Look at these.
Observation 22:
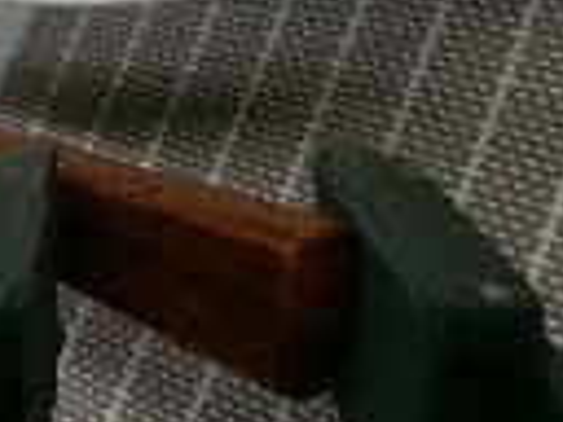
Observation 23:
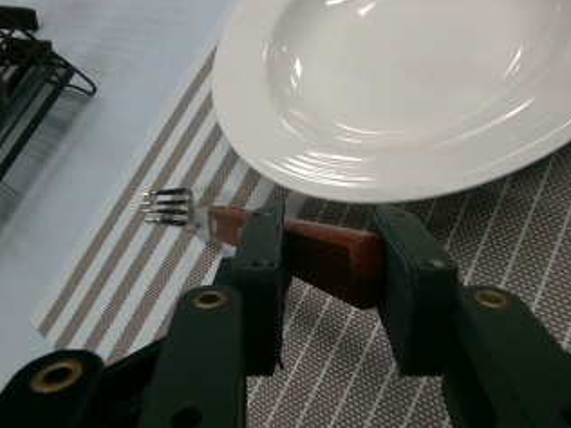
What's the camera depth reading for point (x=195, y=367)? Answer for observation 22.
152 mm
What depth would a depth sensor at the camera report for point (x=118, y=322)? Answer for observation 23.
234 mm
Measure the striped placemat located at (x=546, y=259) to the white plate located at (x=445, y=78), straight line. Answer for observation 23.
99 mm
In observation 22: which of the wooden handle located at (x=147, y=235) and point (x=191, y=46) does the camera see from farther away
Point (x=191, y=46)
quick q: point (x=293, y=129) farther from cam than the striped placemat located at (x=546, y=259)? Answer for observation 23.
Yep
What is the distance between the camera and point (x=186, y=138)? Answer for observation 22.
163 mm
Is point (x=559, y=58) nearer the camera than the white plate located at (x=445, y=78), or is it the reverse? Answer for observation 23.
Point (x=559, y=58)
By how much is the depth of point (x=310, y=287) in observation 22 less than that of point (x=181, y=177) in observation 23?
171 mm
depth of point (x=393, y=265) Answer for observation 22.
82 mm
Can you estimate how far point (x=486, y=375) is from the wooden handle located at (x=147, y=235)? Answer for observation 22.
36 mm
